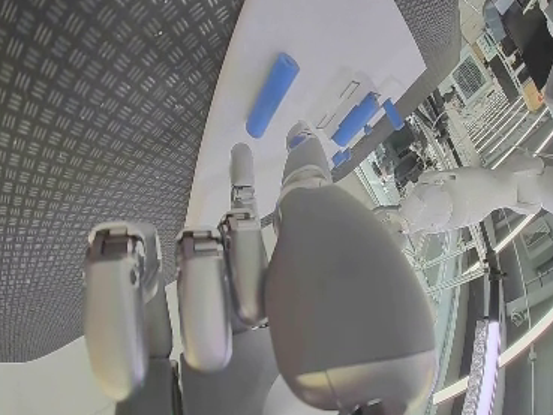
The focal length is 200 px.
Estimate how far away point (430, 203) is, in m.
0.339
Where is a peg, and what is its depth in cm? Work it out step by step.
Position in the image: (272, 96)
Edges: (251, 135), (290, 57)
Size in pixels = √((290 - 251)² + (135 - 57)²) = 87 px
True size ≈ 4.9 cm
Depth = focal length × true size / size in pixels = 200 × 4.9 / 87 = 11.3 cm
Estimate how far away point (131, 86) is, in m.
0.071
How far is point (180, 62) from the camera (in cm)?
8.0
